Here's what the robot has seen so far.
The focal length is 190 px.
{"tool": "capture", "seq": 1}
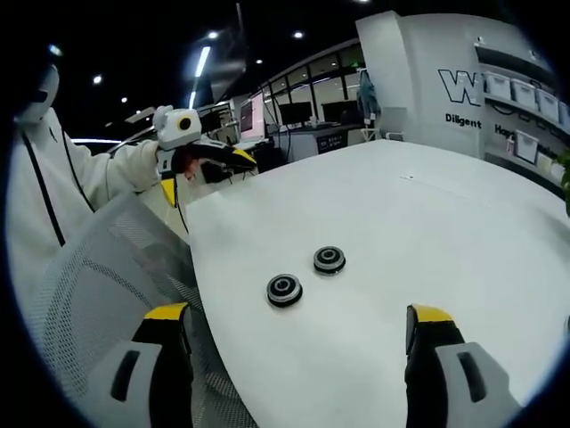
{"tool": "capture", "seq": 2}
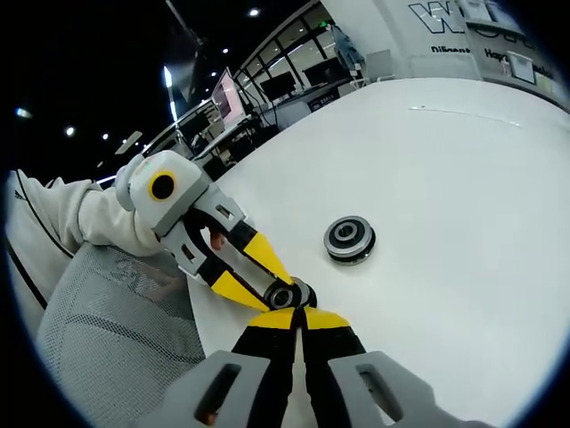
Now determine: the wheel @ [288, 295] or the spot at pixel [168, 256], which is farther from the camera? The spot at pixel [168, 256].
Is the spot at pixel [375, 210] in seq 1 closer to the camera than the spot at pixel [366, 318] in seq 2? Nope.
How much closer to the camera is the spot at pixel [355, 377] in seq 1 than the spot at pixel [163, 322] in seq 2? 0.09 m.
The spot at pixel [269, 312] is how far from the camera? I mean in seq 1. 0.21 m.
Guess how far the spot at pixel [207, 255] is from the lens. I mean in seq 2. 0.15 m.
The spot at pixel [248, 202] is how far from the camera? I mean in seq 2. 0.34 m.
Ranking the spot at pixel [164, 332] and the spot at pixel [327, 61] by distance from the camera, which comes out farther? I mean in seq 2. The spot at pixel [327, 61].
